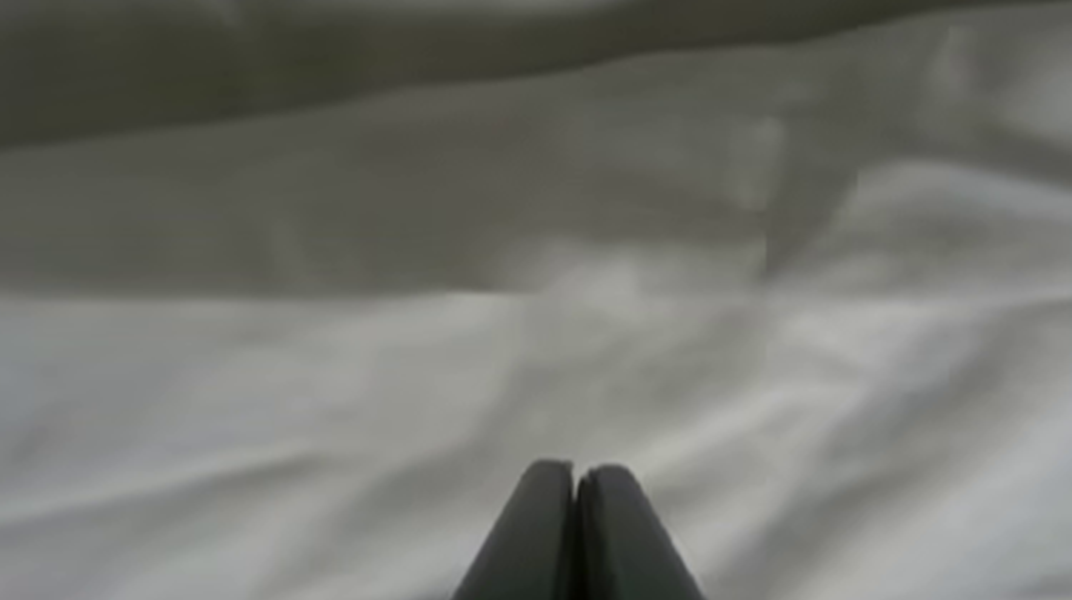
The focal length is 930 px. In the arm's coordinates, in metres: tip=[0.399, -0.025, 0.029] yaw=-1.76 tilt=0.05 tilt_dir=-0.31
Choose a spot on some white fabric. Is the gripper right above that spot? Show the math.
White fabric: pixel (999, 287)
Spot straight below the gripper: (573, 327)
Error right in the image ≈ 0.058 m
Error up in the image ≈ 0.007 m
Image right, in the arm's axes = (cos(yaw), sin(yaw)) = (cos(-1.76), sin(-1.76)) = (-0.188, -0.982)
Image up, in the arm's axes = (-sin(yaw), cos(yaw)) = (0.982, -0.188)
Move = error right × image right + error up × image up = 0.058 × (-0.188, -0.982) + 0.007 × (0.982, -0.188) = (-0.004, -0.058) m
Target = tip + move = (0.399, -0.025) + (-0.004, -0.058) = (0.395, -0.083) m
Length of the move = √((-0.004)² + (-0.058)²) = 0.058 m
Lined up (within 0.02 m)? 0.058 ≥ 0.02, so no
